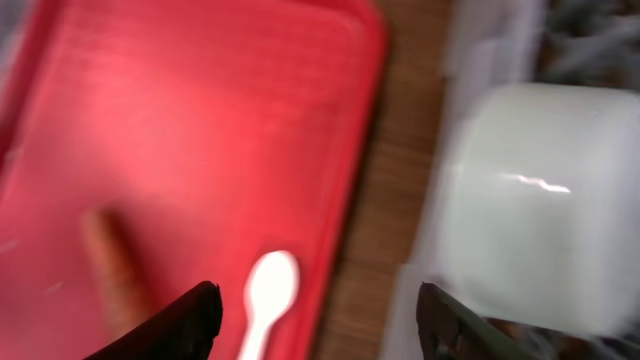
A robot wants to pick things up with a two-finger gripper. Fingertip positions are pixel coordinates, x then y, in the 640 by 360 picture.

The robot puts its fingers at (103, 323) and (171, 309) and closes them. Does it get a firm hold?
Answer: Yes

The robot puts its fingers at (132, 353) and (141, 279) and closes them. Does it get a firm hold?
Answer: No

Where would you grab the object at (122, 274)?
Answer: [[86, 281], [160, 247]]

